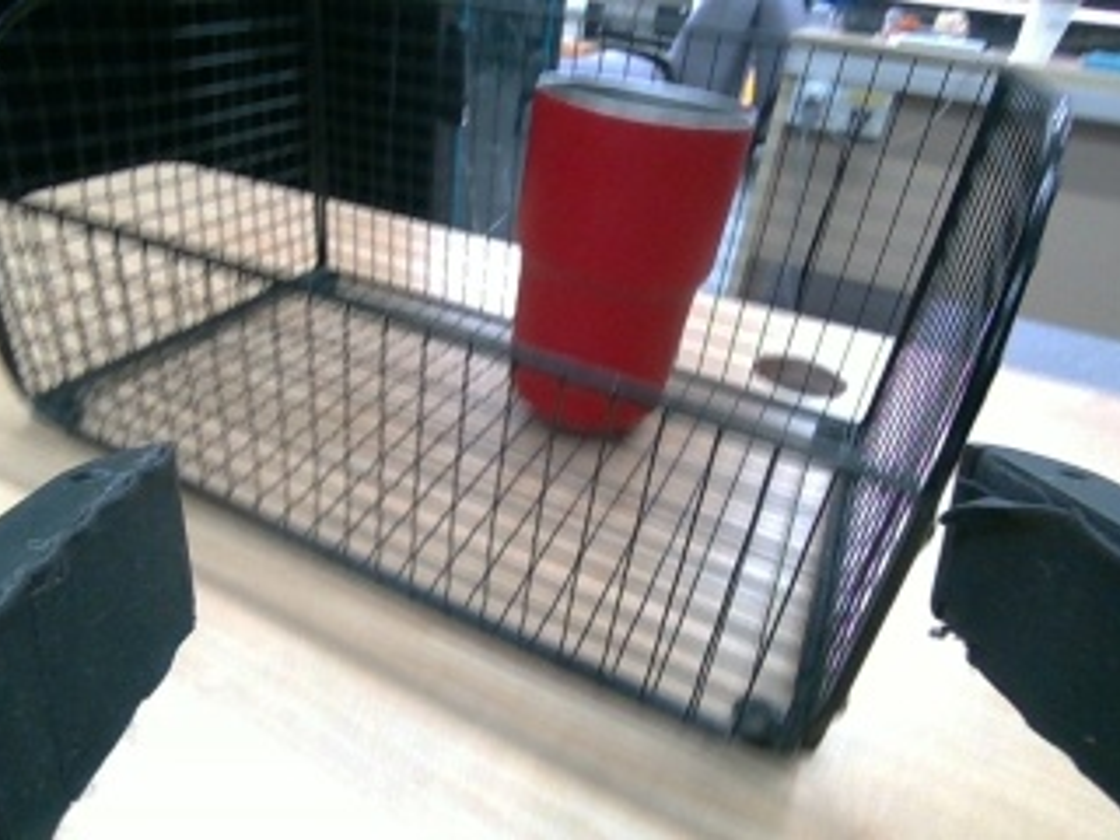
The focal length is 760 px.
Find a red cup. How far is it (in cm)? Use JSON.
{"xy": [638, 145], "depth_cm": 26.1}
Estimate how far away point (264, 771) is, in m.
0.197
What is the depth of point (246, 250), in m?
0.508
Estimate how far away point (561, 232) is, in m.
0.287
